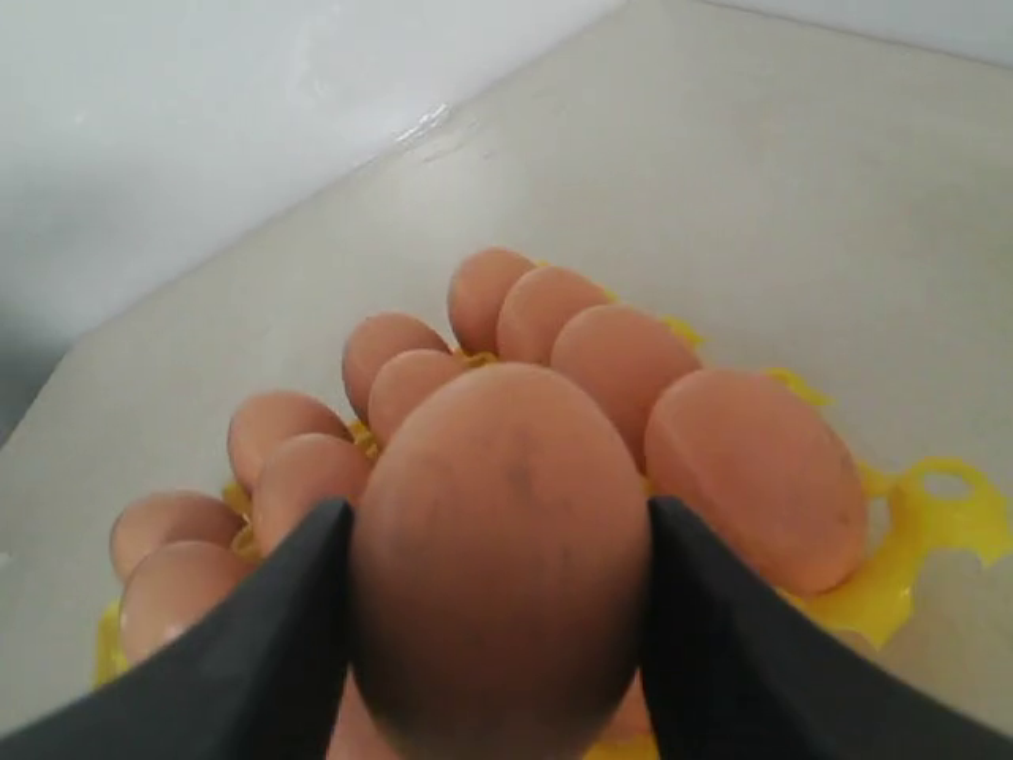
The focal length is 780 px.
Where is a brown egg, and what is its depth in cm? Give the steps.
Position in the image: (500, 558)
Edge pixels: (350, 562), (648, 562)
Apparent size = 648 − 350 = 298 px
Actual size ≈ 3.8 cm
Depth = focal length × actual size / apparent size = 780 × 3.8 / 298 = 9.9 cm
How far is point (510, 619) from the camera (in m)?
0.092
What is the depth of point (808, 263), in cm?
31.6
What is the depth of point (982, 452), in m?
0.213
